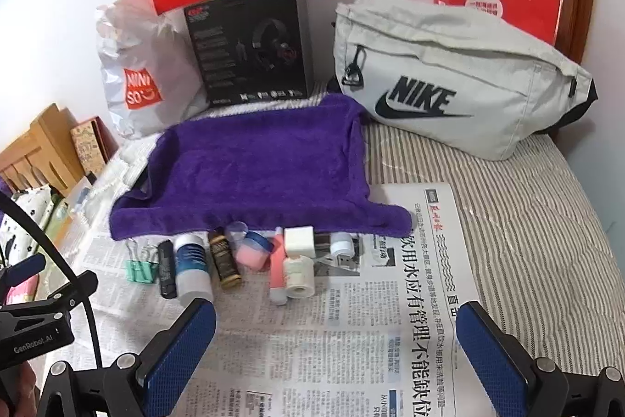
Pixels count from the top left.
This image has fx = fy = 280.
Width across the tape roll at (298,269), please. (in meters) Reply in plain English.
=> To grasp the tape roll at (298,269), the gripper must open about 0.026 meters.
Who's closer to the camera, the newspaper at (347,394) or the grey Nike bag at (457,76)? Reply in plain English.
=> Out of the newspaper at (347,394) and the grey Nike bag at (457,76), closest to the camera is the newspaper.
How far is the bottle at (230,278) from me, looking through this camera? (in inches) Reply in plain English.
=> In this image, the depth of the bottle at (230,278) is roughly 10.6 inches.
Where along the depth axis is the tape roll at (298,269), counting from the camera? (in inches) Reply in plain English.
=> In this image, the depth of the tape roll at (298,269) is roughly 9.9 inches.
